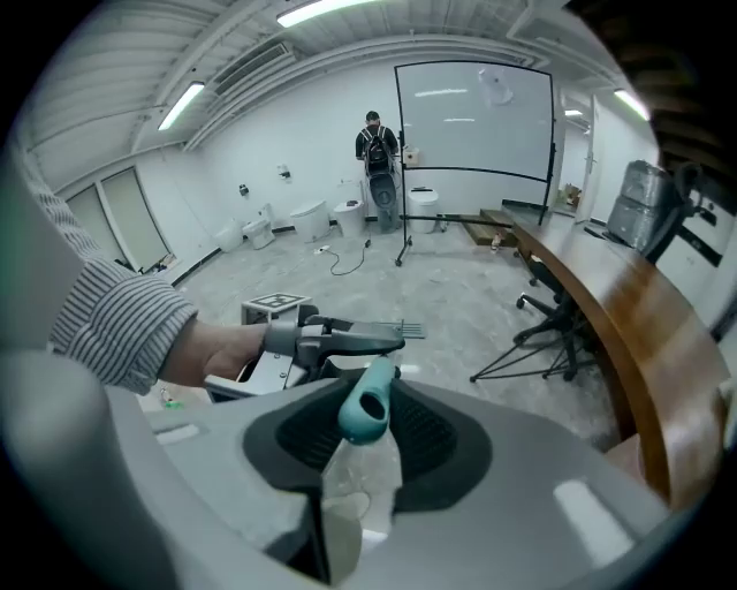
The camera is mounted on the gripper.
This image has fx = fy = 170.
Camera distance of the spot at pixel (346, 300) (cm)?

134.2

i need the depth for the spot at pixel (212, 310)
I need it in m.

1.515

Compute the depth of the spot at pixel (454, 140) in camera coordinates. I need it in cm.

98.0

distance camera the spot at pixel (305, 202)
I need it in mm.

2810

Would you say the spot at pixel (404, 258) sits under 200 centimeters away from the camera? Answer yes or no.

yes

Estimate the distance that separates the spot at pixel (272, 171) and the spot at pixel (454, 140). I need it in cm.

309.1

